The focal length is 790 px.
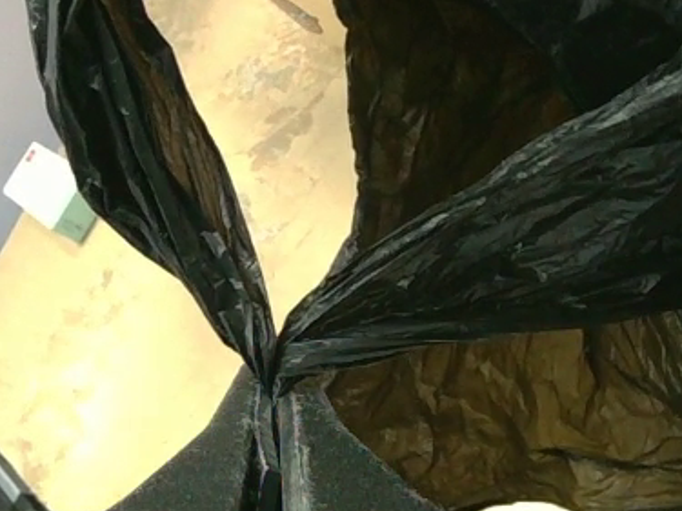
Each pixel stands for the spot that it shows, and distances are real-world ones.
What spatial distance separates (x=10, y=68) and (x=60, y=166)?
14.0 centimetres

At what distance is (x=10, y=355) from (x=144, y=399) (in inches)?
7.51

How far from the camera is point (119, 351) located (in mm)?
574

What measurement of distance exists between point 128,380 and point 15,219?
31.1 cm

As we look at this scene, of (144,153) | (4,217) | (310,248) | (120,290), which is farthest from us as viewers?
(4,217)

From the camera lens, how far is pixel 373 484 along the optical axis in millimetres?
86

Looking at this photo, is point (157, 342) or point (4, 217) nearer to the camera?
point (157, 342)

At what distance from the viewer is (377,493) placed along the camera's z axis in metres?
0.08

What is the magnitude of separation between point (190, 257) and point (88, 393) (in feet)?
1.61

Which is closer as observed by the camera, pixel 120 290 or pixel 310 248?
pixel 310 248

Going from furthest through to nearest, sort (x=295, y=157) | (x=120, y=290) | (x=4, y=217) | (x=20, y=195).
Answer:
(x=4, y=217)
(x=20, y=195)
(x=120, y=290)
(x=295, y=157)

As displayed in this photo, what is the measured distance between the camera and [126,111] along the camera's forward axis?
0.12 m

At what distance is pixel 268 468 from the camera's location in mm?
93

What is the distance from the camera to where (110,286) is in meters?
0.61

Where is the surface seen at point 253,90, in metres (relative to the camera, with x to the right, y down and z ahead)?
(-0.068, -0.125, 0.606)

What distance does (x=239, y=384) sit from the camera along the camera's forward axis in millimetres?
128

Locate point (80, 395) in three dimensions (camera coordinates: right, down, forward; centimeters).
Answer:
(-19.7, 10.6, 58.0)

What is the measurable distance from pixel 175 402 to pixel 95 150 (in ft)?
1.37

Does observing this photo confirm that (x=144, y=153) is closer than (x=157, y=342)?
Yes

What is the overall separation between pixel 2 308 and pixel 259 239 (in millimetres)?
306

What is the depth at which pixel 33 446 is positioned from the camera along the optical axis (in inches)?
23.21

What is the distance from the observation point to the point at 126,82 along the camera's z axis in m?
0.12

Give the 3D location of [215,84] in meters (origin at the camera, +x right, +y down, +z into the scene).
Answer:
(-0.102, -0.137, 0.640)
